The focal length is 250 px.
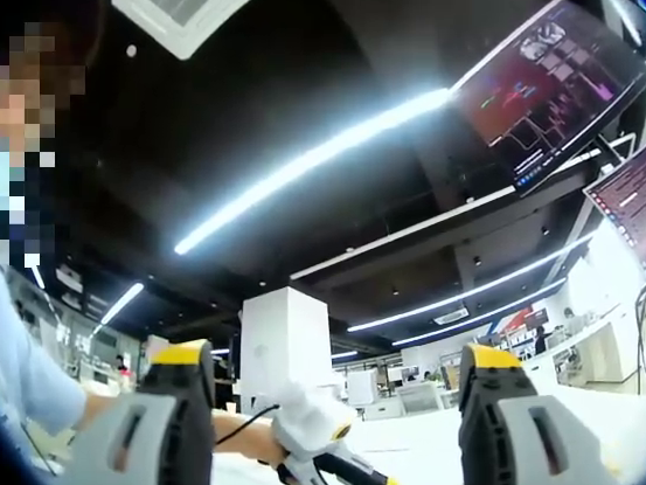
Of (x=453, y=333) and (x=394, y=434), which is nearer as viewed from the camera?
(x=394, y=434)

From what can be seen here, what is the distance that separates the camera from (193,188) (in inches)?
99.85

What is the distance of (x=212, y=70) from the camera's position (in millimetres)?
1574

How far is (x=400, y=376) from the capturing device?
4.286m

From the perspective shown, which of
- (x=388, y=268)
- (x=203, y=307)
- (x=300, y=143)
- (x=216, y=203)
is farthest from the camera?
(x=203, y=307)

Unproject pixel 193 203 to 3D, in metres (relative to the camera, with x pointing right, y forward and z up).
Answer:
(-1.597, 2.695, 0.468)

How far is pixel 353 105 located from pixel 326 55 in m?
0.541

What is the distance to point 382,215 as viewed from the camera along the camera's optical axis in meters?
3.041

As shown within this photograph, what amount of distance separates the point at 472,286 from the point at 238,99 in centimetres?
520.9

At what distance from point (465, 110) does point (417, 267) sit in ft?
11.876

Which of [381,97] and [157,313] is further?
[157,313]

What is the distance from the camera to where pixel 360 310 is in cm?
479.3

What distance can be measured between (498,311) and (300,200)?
5.229 metres

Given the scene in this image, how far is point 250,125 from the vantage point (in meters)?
2.062

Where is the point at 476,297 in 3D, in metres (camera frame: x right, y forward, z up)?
(3.450, 4.697, -1.259)

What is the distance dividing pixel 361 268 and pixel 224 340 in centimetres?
379.5

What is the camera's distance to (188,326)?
480.9cm

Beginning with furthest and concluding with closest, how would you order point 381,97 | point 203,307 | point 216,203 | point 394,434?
point 203,307 → point 216,203 → point 381,97 → point 394,434

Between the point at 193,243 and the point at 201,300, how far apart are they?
205.2cm

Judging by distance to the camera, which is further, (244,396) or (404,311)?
(404,311)

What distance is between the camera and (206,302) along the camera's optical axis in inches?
170.34

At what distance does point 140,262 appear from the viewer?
3.409m

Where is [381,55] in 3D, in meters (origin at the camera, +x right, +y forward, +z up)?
(0.455, 1.549, 1.542)
